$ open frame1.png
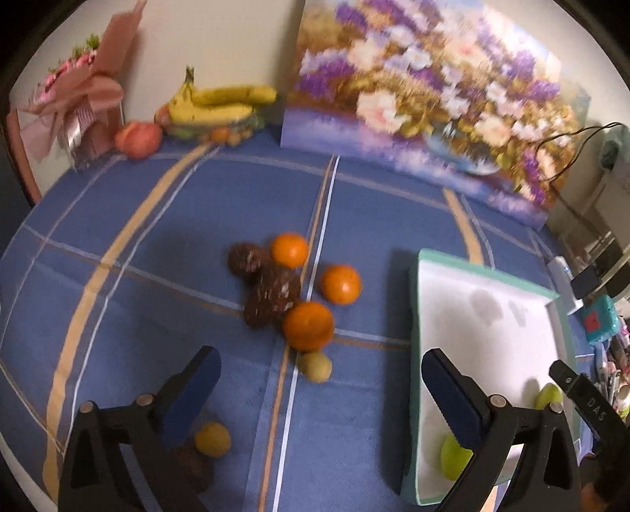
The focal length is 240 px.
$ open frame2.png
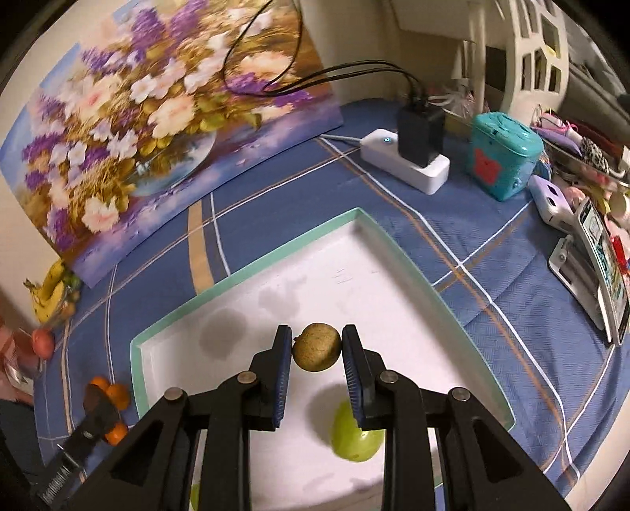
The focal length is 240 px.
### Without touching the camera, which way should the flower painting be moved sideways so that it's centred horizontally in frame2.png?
right

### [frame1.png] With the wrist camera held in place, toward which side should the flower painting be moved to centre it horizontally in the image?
left

